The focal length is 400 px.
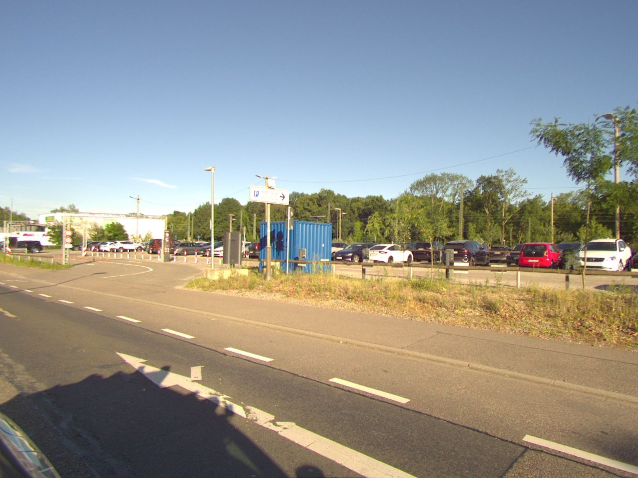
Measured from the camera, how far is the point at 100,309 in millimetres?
9213

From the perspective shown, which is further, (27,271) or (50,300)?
(27,271)

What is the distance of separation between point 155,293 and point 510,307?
33.7 ft

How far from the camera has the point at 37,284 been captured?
16283 millimetres

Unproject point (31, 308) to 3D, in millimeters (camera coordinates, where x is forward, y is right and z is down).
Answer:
(9097, -6447, 1530)

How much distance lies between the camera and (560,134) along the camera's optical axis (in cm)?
880

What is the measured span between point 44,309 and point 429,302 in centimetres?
864

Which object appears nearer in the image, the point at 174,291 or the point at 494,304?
the point at 494,304

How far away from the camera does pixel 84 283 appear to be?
654 inches

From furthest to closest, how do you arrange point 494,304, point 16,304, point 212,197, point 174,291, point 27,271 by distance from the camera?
1. point 27,271
2. point 212,197
3. point 174,291
4. point 16,304
5. point 494,304

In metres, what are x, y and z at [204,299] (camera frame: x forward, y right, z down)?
(11.07, -3.16, 1.63)

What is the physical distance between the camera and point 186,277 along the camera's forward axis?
18.3 metres

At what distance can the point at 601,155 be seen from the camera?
8.11 metres

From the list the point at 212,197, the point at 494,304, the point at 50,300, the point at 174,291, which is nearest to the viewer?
the point at 494,304

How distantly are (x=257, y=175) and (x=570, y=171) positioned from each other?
34.6 meters

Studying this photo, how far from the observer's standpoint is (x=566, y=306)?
7419mm

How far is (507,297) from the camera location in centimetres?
795

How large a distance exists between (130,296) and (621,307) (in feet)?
39.9

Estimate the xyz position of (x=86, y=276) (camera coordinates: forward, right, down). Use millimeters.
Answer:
(19891, -11443, 1790)

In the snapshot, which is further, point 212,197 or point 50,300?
point 212,197

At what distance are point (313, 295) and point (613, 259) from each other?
15.1m

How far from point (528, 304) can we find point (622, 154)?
4136mm

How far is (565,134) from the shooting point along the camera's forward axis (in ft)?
27.9
